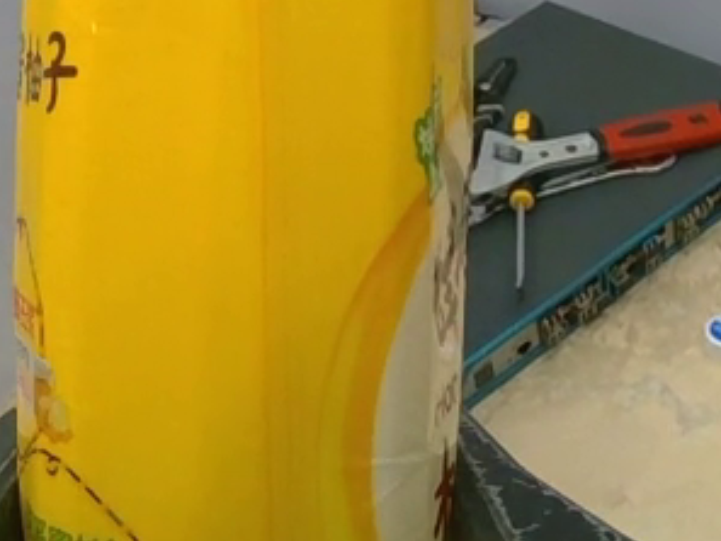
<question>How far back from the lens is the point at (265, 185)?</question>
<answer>92 millimeters.</answer>
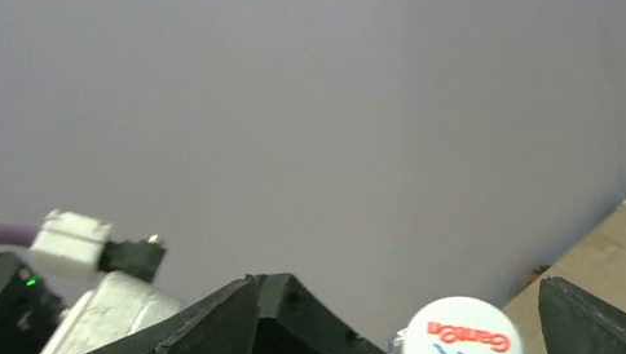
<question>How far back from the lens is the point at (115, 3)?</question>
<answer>511 millimeters.</answer>
